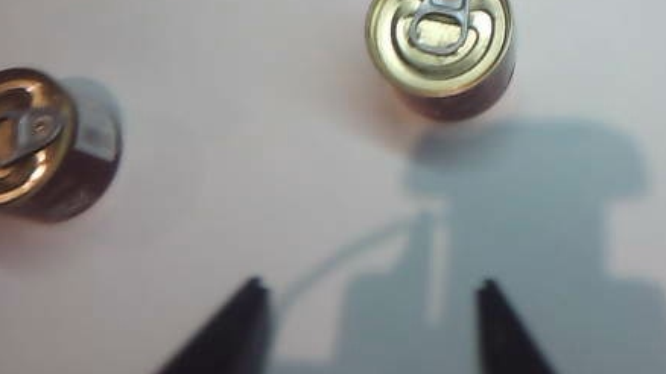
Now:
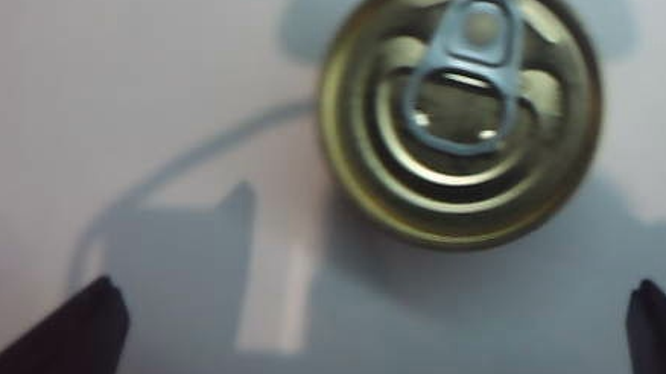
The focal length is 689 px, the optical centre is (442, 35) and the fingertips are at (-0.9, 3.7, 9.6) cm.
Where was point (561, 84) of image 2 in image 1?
[491, 17]
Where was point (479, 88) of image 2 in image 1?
[449, 21]
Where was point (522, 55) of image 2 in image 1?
[471, 4]
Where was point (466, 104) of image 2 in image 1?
[443, 29]
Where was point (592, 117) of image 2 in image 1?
[505, 31]
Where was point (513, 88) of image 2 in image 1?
[466, 20]
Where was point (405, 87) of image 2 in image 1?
[411, 22]
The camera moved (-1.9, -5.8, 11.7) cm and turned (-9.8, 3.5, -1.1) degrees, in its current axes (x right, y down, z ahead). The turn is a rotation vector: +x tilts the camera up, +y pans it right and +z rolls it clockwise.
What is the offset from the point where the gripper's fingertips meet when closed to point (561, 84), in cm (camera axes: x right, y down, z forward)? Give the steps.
In image 1: (491, 17)
Lens distortion: small
With the camera's turn undone = (491, 17) rotated by (9.8, -3.5, 1.1) degrees = (451, -102)
Shift in y = -102 − 84 = -186 px
Pixels from centre = -102 − 35 = -137 px
Depth = (focal length × move down − pixels from centre × move ahead) ÷ shift = (689 × (-5.8) − (-137) × 11.7) ÷ (-186) = (-3996.2 − (-1602.9)) ÷ (-186) = -2393.3 ÷ (-186) = 12.9 cm
Right of the camera = (x − centre x) × depth ÷ focal length = (561 − 442) × 12.9 ÷ 689 = 2.2 cm
Down from the camera = (y − centre y) × depth ÷ focal length = (84 − 35) × 12.9 ÷ 689 = 0.9 cm
Offset = (right, down, depth) − fingertips = (2.2, 0.9, 12.9) − (-0.9, 3.7, 9.6) = (3.1, -2.8, 3.3) cm
Between the fingers? no
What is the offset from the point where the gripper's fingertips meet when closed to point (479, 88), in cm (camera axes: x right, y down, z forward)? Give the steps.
In image 1: (449, 21)
Lens distortion: small
With the camera's turn undone = (449, 21) rotated by (9.8, -3.5, 1.1) degrees = (408, -99)
Shift in y = -99 − 88 = -187 px
Pixels from centre = -99 − 35 = -134 px
Depth = (focal length × move down − pixels from centre × move ahead) ÷ shift = (689 × (-5.8) − (-134) × 11.7) ÷ (-187) = (-3996.2 − (-1567.8)) ÷ (-187) = -2428.4 ÷ (-187) = 13.0 cm
Right of the camera = (x − centre x) × depth ÷ focal length = (479 − 442) × 13.0 ÷ 689 = 0.7 cm
Down from the camera = (y − centre y) × depth ÷ focal length = (88 − 35) × 13.0 ÷ 689 = 1.0 cm
Offset = (right, down, depth) − fingertips = (0.7, 1.0, 13.0) − (-0.9, 3.7, 9.6) = (1.6, -2.7, 3.4) cm
Between the fingers? no
